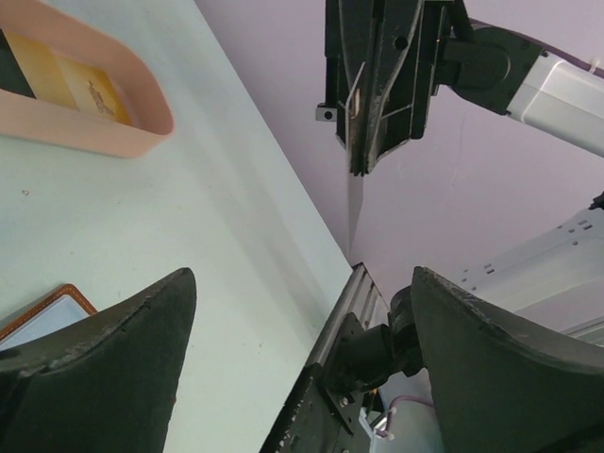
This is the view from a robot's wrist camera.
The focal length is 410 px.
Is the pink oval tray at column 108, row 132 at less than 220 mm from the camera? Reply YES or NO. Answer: NO.
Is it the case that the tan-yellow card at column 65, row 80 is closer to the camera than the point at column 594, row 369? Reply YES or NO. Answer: NO.
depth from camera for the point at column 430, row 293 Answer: 125 mm.
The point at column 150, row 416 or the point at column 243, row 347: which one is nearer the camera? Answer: The point at column 150, row 416.
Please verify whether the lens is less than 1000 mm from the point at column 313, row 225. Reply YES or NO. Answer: YES.
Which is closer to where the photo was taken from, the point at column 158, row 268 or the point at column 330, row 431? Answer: The point at column 158, row 268.
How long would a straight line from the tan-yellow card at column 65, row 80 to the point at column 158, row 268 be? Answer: 164 mm.
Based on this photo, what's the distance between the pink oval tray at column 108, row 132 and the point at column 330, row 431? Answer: 351 mm.
